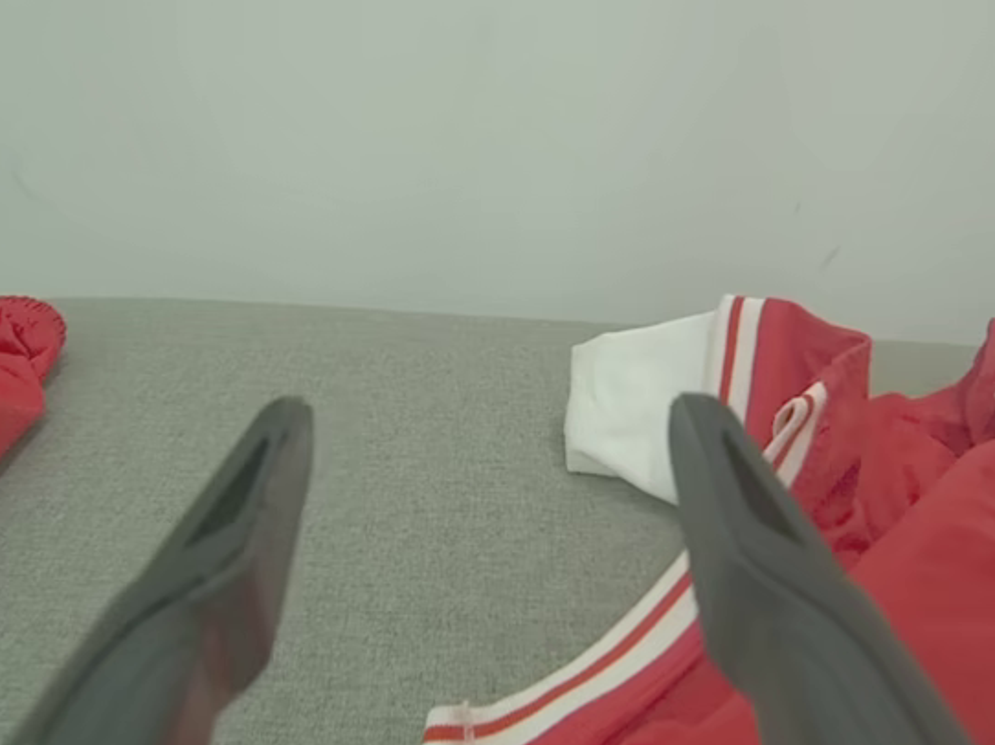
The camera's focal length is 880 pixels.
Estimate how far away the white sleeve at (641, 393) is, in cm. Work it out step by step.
Physical size ≈ 5.7 cm
Opposite edges: (633, 484), (647, 326)
Size in the image = √((647 − 633)² + (484 − 326)²) = 159 px
Depth = focal length × physical size ÷ size in the image = 880 × 5.7 ÷ 159 = 31.5 cm
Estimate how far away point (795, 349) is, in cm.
28.2
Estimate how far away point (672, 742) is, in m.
0.22
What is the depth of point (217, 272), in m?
0.63
